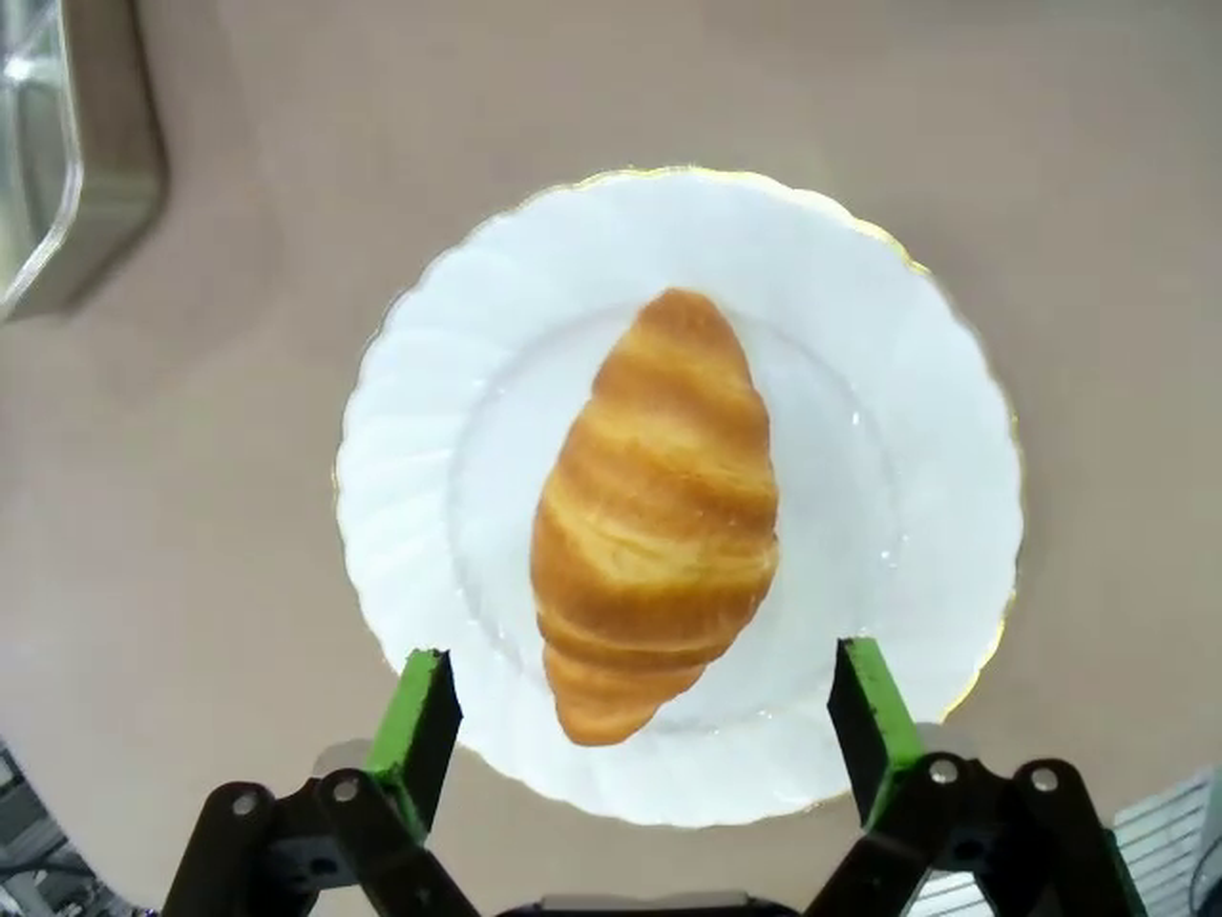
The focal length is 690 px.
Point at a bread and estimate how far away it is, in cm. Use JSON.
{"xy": [655, 520], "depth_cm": 17.1}
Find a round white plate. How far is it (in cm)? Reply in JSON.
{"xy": [892, 438], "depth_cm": 18.7}
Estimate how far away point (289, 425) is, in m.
0.24
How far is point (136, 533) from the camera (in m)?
0.27
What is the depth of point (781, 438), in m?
0.20
